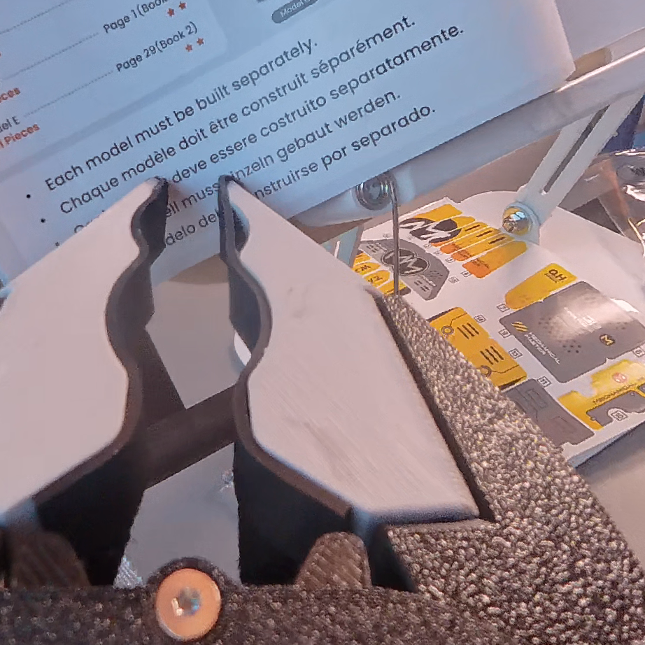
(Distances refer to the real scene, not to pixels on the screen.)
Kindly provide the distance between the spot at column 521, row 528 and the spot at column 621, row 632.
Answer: 1.1 cm
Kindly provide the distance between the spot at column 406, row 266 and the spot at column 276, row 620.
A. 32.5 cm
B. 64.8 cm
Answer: A
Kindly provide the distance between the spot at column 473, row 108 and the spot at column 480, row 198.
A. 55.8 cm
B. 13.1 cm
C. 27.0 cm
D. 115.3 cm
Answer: C
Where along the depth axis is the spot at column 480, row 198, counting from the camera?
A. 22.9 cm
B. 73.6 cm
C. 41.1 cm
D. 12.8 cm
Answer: C
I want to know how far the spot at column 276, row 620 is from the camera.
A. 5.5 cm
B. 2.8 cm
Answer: A
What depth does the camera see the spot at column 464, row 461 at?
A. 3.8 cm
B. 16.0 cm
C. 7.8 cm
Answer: C
